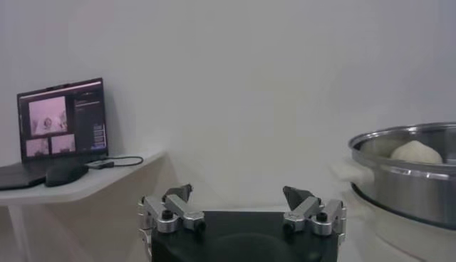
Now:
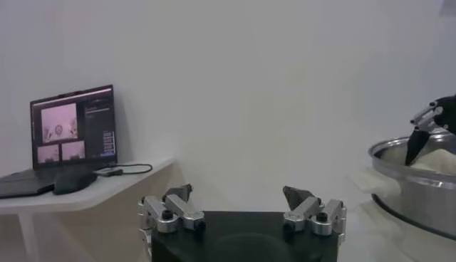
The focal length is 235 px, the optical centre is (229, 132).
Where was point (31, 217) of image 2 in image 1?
[22, 209]
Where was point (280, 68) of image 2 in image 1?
[268, 62]
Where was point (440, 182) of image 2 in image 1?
[409, 170]
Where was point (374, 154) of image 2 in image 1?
[353, 146]
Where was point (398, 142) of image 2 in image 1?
[376, 134]
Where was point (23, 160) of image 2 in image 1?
[11, 154]
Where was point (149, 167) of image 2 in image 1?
[140, 160]
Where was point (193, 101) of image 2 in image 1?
[183, 94]
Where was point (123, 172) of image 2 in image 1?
[114, 165]
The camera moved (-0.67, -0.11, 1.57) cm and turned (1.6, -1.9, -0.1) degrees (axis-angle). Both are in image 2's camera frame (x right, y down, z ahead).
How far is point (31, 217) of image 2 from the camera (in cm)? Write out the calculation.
Match in image 1: (22, 209)
Lens distortion: small
Corrected for the turn = (22, 209) rotated by (-1.6, 1.9, 0.1) degrees = (33, 214)
Parallax in y = 214 - 217 = -3 px, too small to triangulate
Estimated depth ≈ 93.5 cm
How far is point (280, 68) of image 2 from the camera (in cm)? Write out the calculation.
Match in image 1: (268, 62)
Lens distortion: small
Corrected for the turn = (268, 62) rotated by (-1.6, 1.9, 0.1) degrees = (276, 69)
Parallax in x = 276 - 280 = -4 px, too small to triangulate
Estimated depth ≈ 64.9 cm
